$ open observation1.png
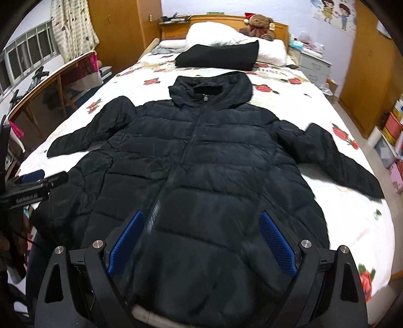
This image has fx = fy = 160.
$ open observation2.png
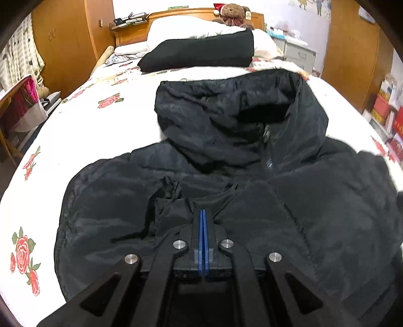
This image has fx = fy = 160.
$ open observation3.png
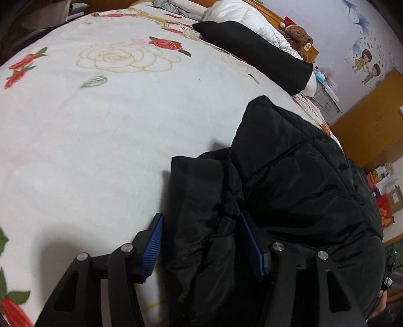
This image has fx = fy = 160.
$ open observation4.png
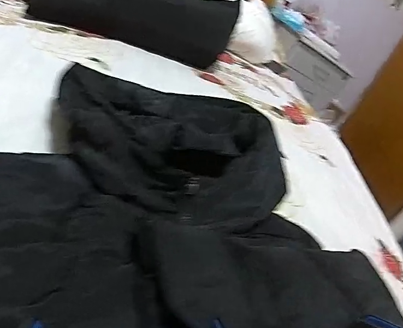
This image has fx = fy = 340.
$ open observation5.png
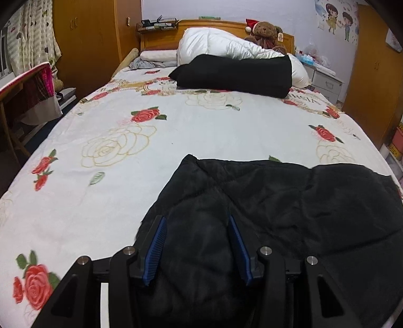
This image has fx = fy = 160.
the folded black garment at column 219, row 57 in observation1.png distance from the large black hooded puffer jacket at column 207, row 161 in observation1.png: 32.9 in
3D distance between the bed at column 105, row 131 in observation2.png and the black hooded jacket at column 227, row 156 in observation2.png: 10.7 in
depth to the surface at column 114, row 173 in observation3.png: 4.4 in
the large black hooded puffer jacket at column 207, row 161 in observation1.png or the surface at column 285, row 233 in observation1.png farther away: the large black hooded puffer jacket at column 207, row 161 in observation1.png
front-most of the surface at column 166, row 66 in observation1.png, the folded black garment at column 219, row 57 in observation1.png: the folded black garment at column 219, row 57 in observation1.png
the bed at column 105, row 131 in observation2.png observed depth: 11.3 in
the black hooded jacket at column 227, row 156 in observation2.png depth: 6.6 in
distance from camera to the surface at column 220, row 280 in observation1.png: 5.2 in
